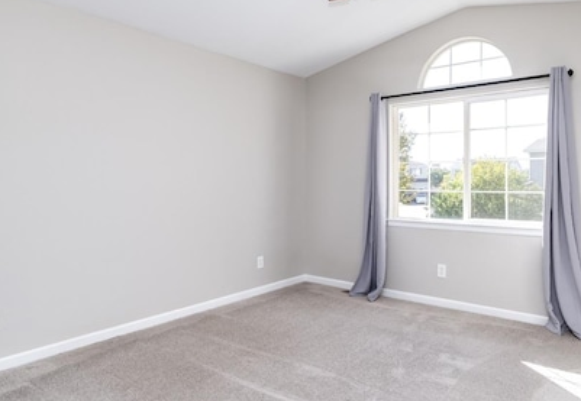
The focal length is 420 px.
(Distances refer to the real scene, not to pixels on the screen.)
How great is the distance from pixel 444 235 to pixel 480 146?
894mm

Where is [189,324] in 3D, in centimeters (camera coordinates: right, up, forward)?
(-84, -105, 356)

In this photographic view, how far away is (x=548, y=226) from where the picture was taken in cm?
329

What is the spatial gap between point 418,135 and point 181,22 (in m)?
2.46

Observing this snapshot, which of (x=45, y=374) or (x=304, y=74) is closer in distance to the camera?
(x=45, y=374)

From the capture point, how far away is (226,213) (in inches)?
165

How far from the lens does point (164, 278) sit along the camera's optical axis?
3658mm

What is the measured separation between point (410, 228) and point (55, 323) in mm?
3163

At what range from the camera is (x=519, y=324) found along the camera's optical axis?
3446mm

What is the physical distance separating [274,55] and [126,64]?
1499 millimetres

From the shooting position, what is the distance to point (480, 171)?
388cm

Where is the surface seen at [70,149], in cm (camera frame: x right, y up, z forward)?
(-154, 35, 305)

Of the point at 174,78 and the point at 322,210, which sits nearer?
the point at 174,78

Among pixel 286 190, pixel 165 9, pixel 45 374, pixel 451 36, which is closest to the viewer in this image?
pixel 45 374

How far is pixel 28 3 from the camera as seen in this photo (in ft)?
9.36

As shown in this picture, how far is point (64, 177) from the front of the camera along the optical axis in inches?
119

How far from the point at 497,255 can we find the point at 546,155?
947mm

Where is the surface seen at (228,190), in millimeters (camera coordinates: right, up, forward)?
(-607, 96, 4206)

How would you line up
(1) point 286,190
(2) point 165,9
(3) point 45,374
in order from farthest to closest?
(1) point 286,190, (2) point 165,9, (3) point 45,374

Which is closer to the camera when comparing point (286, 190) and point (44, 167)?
point (44, 167)

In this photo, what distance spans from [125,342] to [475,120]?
3542 mm

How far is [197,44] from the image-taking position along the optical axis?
3827 millimetres

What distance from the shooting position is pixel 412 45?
13.7 ft
